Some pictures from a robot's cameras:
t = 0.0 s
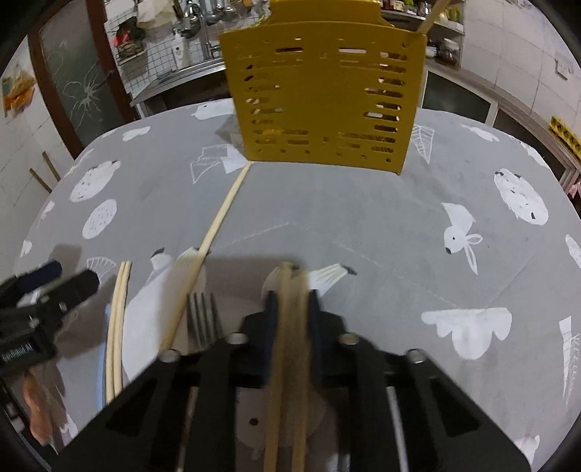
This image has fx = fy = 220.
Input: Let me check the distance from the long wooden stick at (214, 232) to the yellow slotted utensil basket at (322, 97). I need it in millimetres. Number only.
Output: 131
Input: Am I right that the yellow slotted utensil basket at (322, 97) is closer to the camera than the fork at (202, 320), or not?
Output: no
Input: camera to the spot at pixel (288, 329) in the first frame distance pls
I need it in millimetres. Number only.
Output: 116
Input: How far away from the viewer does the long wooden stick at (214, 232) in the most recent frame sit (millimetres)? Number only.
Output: 158
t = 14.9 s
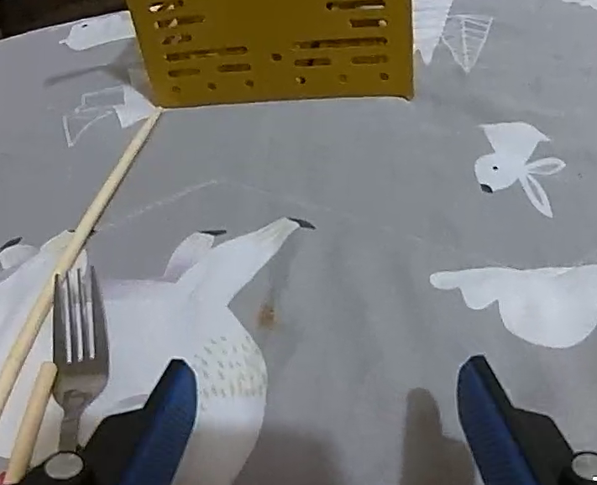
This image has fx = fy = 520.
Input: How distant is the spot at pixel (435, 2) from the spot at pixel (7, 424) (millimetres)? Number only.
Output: 375
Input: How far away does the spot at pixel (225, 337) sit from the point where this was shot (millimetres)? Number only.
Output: 170
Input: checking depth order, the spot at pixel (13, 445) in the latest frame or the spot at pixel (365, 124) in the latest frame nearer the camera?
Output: spot at pixel (13, 445) in the latest frame
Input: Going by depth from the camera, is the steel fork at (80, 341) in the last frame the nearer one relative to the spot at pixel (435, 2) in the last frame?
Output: yes
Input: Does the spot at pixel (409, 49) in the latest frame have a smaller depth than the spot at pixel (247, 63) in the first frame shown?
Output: no
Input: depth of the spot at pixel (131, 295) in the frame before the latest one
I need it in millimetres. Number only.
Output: 134
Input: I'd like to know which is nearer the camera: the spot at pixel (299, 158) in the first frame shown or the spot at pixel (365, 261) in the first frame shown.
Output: spot at pixel (365, 261) in the first frame shown
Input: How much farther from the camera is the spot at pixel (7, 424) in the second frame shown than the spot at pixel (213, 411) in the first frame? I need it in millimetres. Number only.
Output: 109
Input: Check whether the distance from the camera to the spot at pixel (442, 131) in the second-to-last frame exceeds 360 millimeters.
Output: no
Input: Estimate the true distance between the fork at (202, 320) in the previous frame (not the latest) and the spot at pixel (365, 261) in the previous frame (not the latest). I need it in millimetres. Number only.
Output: 107
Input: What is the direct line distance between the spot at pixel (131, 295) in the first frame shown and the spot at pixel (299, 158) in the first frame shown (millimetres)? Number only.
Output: 186
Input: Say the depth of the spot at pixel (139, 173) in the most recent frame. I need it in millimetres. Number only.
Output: 248
